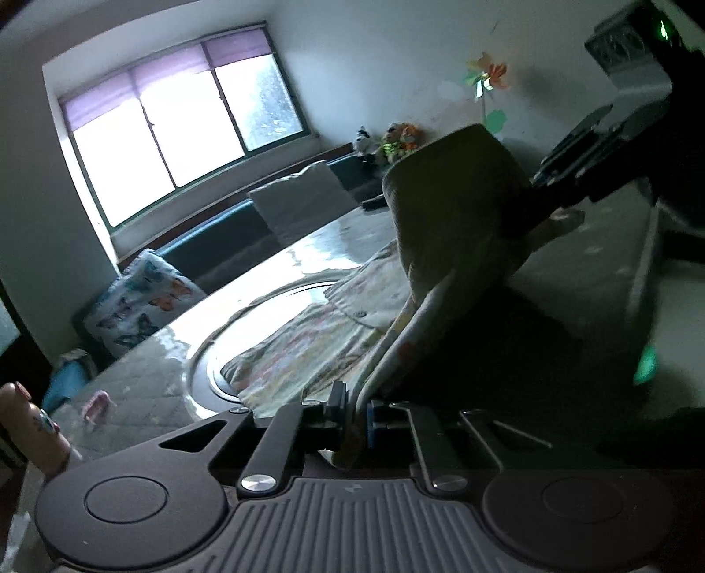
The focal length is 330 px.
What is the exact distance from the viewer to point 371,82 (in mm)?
1975

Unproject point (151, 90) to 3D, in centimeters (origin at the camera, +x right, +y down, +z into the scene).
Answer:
(-173.0, -187.5, 191.1)

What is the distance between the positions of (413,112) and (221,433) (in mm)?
2316

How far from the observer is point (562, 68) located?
1002 millimetres

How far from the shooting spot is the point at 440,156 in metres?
0.189

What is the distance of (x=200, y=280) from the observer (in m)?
1.815

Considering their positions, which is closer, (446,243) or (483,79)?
(446,243)

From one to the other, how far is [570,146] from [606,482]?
231mm

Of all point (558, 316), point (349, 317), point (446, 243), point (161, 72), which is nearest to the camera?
point (446, 243)

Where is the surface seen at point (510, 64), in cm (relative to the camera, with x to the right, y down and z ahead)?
(81.1, -128.4, 120.3)

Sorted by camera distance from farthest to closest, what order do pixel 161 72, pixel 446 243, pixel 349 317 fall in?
pixel 161 72, pixel 349 317, pixel 446 243

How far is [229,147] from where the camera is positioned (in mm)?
2499

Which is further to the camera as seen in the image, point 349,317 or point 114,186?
point 114,186

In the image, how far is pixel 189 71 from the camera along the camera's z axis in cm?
201.6

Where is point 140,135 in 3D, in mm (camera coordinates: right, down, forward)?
(-1786, -1461, 2010)

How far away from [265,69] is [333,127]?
38.04 inches

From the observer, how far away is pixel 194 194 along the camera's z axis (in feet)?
7.636

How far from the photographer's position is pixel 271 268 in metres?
0.671

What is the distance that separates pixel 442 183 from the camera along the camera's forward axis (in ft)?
0.633

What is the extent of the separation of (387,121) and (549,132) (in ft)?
3.987

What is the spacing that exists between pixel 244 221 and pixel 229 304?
1.534 meters

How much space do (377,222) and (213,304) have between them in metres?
0.381

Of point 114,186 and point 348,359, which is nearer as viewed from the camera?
point 348,359
